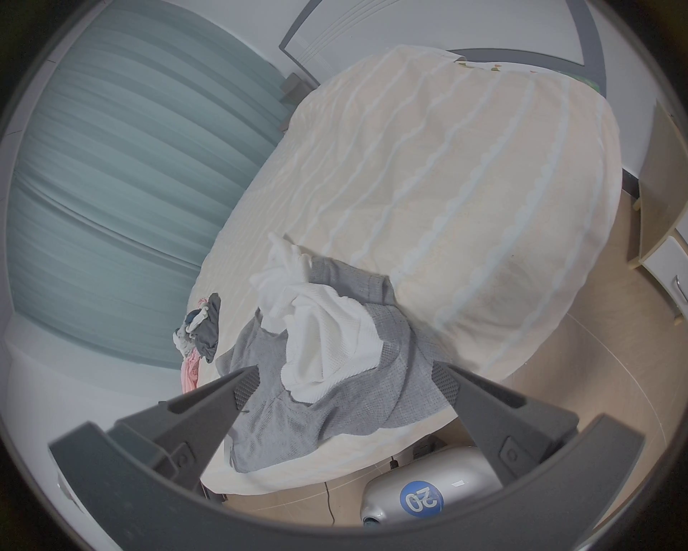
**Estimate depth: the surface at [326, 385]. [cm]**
about 21.3 cm

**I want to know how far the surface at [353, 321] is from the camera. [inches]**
about 9.1 in

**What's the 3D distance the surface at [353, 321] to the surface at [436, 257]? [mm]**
about 130 mm

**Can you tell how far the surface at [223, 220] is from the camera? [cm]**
about 136.1 cm

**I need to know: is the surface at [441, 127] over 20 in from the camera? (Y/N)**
N

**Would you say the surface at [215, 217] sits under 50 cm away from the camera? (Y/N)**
N

